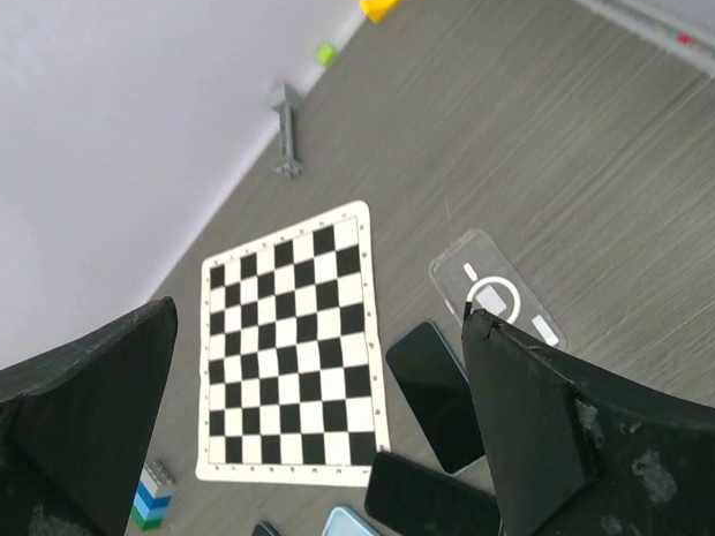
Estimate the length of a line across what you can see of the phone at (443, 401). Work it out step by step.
Actual size ≈ 14.2 cm
Endpoints: (407, 334), (475, 461)
Apparent size = √((475 - 407)² + (461 - 334)²) = 144 px
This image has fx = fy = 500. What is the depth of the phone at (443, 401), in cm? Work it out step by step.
Depth = focal length · actual size / apparent size = 500 · 14.2 / 144 = 49.3 cm
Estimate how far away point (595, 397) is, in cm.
8.0
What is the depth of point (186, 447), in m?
0.761
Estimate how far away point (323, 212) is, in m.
0.673
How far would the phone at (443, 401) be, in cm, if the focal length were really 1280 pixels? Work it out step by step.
Depth = focal length · actual size / apparent size = 1280 · 14.2 / 144 = 126.2 cm
